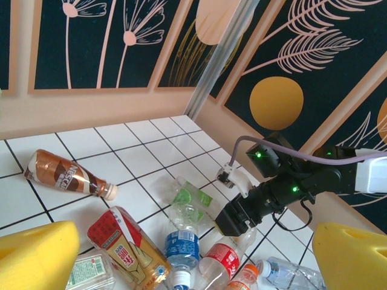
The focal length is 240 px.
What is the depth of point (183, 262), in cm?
40.6
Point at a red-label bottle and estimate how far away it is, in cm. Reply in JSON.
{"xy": [222, 258], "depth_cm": 42.7}
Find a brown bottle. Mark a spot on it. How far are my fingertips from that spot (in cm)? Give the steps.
Where the fingertips would meet: pixel (195, 233), depth ≈ 9.4 cm
Brown bottle: pixel (63, 174), depth ≈ 42.8 cm
Forward = object depth - fingertip depth = 42.8 - 9.4 = 33.4 cm
Right of the fingertips ≈ -23.3 cm
Down from the fingertips ≈ 1.6 cm
Distance = √(forward² + right² + down²) = √(33.4² + (-23.3)² + 1.6²) = 40.8 cm
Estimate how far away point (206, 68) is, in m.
0.869
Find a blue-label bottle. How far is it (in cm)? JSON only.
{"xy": [180, 244], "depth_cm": 41.5}
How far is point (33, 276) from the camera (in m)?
0.070
